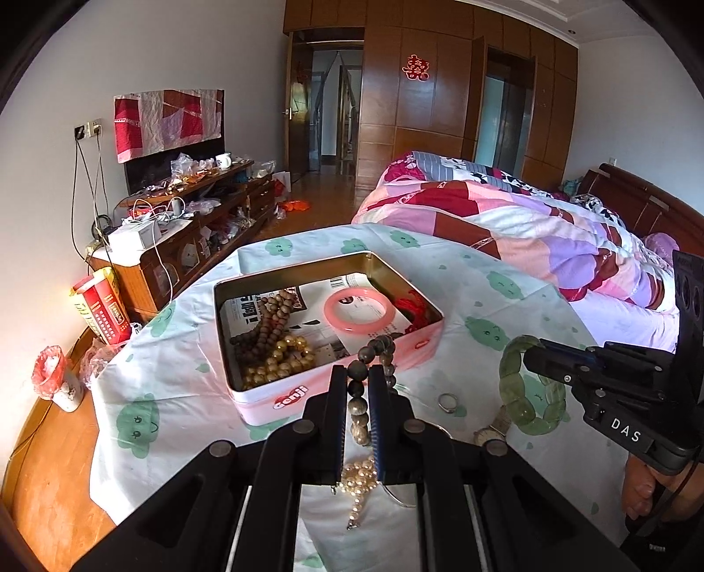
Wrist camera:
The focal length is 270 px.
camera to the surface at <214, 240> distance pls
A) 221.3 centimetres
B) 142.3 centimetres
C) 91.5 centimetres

B

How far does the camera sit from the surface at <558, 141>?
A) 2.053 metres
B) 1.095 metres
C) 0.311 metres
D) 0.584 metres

A

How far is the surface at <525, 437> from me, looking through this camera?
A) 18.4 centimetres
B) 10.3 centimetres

A

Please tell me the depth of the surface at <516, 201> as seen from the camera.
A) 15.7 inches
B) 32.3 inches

B

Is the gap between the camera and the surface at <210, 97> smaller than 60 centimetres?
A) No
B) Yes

A

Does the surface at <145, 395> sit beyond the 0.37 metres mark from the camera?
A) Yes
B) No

B

